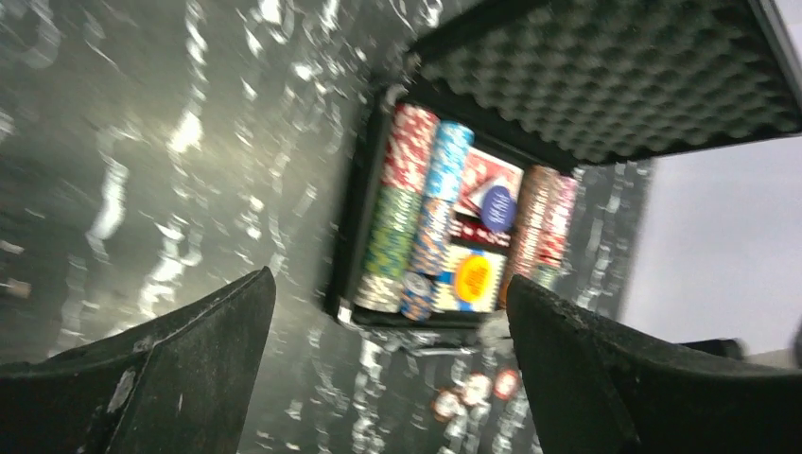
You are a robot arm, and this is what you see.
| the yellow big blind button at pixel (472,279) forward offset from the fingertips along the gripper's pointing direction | 15 cm |
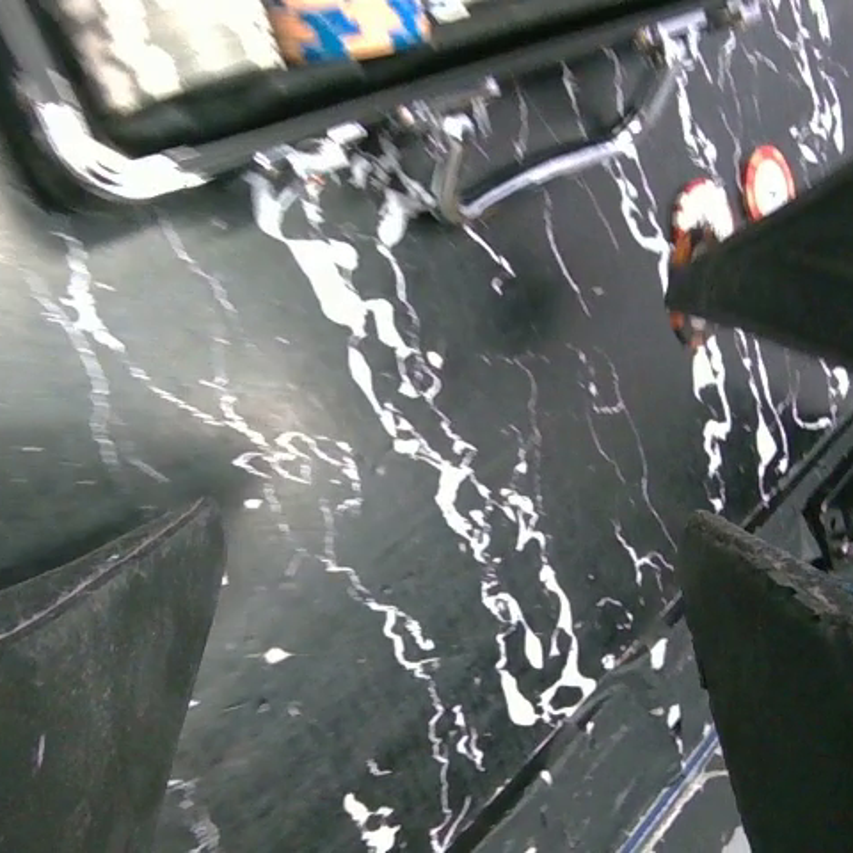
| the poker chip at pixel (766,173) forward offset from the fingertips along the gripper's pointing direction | 23 cm |
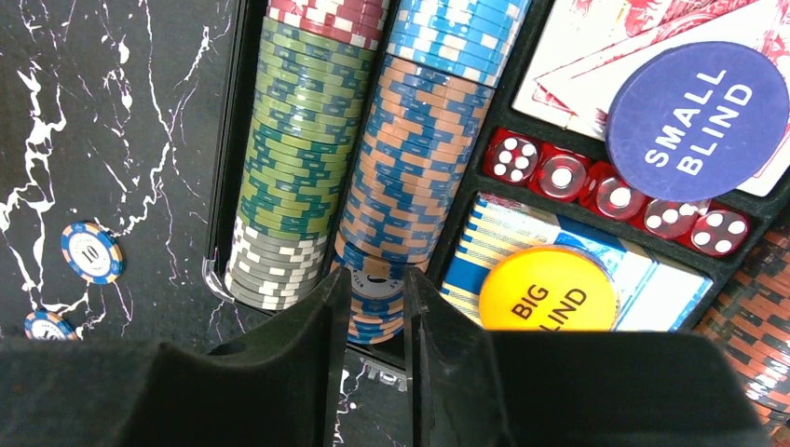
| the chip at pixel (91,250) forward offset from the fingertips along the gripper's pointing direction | 6 cm |
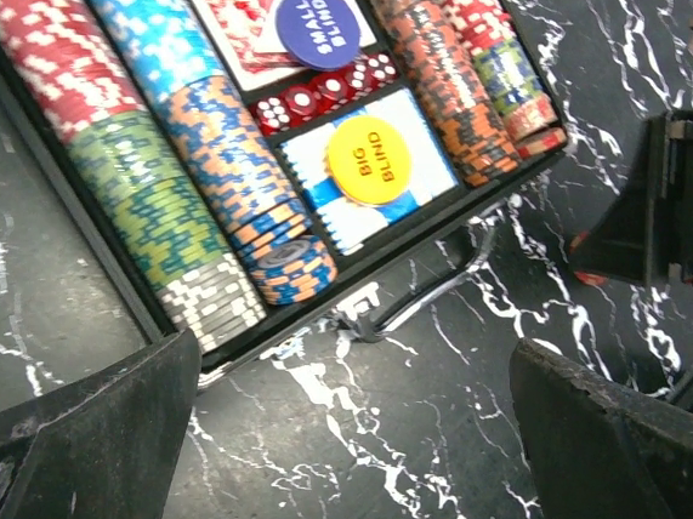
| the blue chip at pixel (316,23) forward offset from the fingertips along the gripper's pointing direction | 20 cm |
